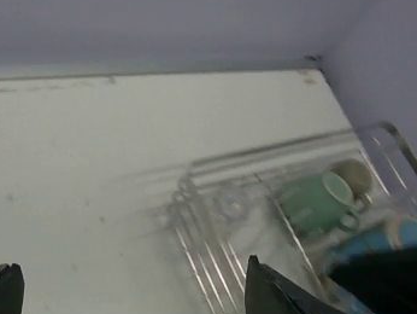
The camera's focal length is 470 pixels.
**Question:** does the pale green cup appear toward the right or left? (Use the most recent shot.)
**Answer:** Right

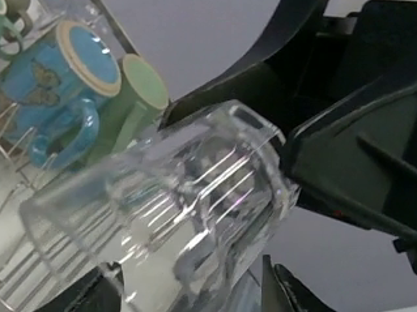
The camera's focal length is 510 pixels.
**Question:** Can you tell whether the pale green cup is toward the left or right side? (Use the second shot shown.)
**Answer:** Left

